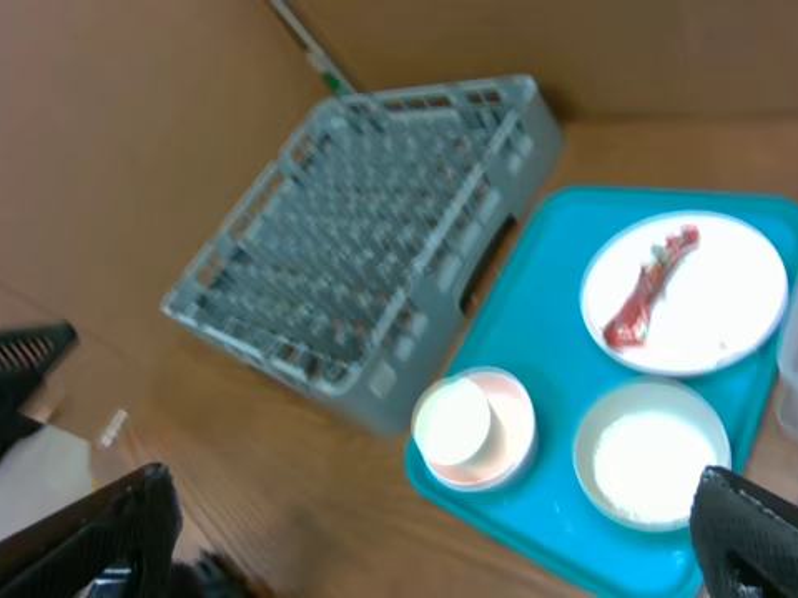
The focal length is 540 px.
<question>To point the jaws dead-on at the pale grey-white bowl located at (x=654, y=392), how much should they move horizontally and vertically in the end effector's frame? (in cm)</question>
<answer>right 19 and down 20</answer>
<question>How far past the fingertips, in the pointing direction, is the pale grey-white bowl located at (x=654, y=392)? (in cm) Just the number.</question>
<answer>32</answer>
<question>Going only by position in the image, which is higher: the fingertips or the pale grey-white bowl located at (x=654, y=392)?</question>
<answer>the pale grey-white bowl located at (x=654, y=392)</answer>
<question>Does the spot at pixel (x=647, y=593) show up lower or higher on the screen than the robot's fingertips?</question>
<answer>lower</answer>
